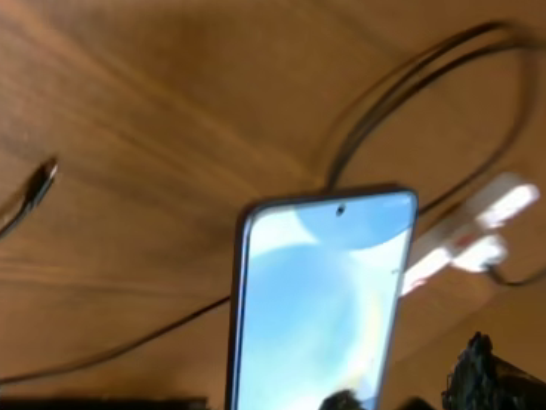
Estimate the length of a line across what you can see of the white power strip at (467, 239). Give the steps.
Physical size ≈ 6.7 cm
Endpoints: (448, 212), (486, 265)
Size in pixels = √((486 − 448)² + (265 − 212)²) = 65 px
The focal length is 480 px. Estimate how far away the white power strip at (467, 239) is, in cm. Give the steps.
Depth = focal length × physical size / size in pixels = 480 × 6.7 / 65 = 49.5 cm
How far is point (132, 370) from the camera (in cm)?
53.3
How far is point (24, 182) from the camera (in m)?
0.29
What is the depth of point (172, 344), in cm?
51.9
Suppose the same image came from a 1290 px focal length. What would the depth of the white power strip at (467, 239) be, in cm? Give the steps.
Depth = focal length × physical size / size in pixels = 1290 × 6.7 / 65 = 133.0 cm
